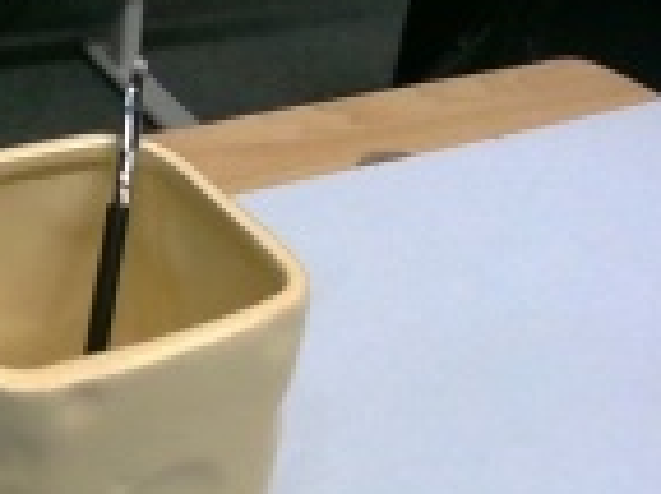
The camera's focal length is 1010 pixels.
### Tell me the distance from the viewpoint to the spot at pixel (570,274). I need it in millimeters. Number only.
458

### Tell me the distance from the viewpoint to the spot at pixel (469,126). I need it in millimeters. Number only.
614

### Tell me the distance from the viewpoint to the spot at pixel (376,159). I need it in millimeters. Number only.
556

